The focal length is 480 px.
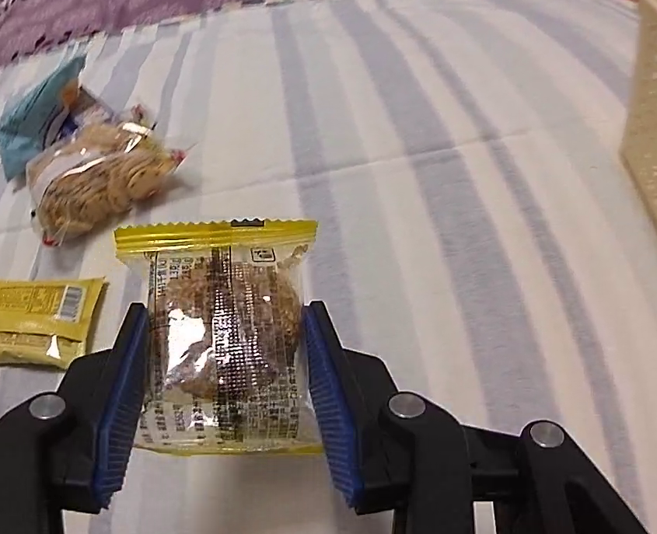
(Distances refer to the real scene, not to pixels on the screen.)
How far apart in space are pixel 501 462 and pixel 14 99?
53.8 centimetres

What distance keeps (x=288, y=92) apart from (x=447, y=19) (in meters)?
0.178

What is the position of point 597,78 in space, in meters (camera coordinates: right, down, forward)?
(0.205, -0.125, 0.292)

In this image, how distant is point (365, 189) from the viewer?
0.843 ft

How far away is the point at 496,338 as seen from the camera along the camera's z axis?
19.7cm

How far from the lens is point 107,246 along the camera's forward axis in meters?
0.254

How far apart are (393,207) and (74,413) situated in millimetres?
199

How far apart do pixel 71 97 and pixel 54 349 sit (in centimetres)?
20.1

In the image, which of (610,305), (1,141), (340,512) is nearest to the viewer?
(340,512)

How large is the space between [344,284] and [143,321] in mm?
127

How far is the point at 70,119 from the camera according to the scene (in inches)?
11.99

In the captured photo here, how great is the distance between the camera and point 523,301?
0.205m

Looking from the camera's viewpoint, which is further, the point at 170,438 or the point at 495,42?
the point at 495,42

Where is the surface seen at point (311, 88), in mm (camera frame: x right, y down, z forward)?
(-10, -127, 326)

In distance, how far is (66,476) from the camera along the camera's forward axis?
0.201ft

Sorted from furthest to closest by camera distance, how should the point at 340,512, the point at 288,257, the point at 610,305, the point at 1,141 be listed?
1. the point at 1,141
2. the point at 610,305
3. the point at 340,512
4. the point at 288,257

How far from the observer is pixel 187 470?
0.175 metres

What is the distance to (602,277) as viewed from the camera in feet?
0.672

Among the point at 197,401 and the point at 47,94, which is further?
the point at 47,94

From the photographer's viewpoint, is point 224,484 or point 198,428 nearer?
point 198,428

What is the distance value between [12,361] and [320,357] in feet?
0.630

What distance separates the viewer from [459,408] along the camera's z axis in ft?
0.593

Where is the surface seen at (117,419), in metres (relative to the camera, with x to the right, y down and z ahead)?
(-0.036, 0.028, 0.077)
